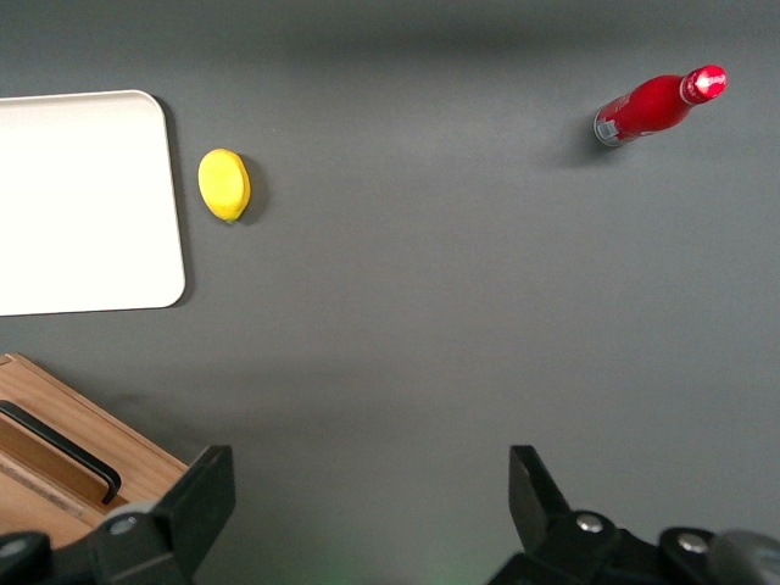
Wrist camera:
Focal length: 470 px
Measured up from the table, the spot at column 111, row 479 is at 128 mm.
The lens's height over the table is 604 mm.
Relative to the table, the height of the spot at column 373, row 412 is 0 mm.
